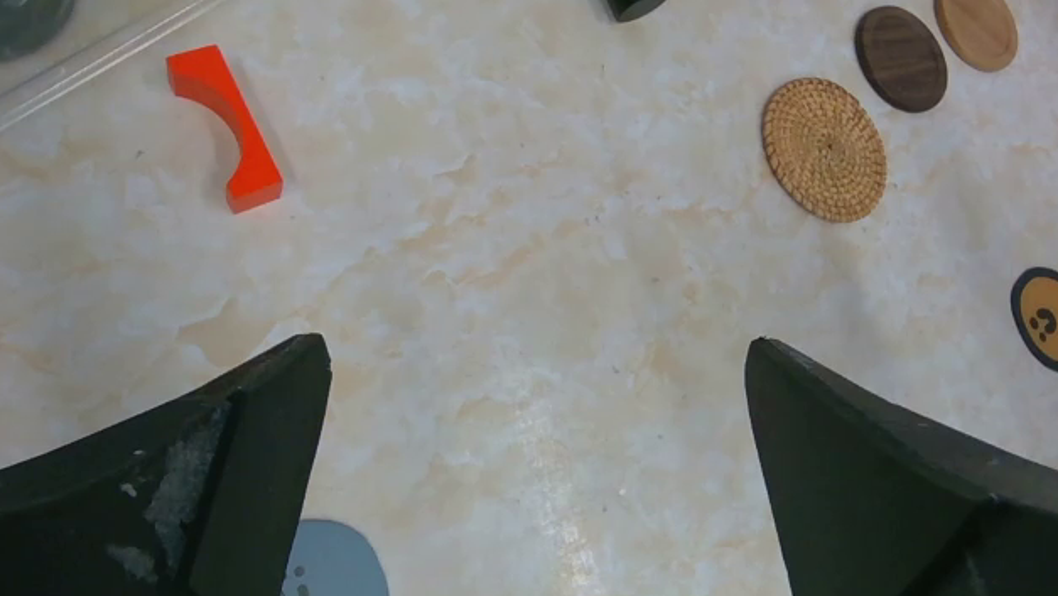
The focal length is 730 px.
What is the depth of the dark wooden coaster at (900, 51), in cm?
56.8
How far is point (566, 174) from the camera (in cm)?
43.1
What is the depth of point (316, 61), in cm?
39.1
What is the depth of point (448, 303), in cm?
38.5
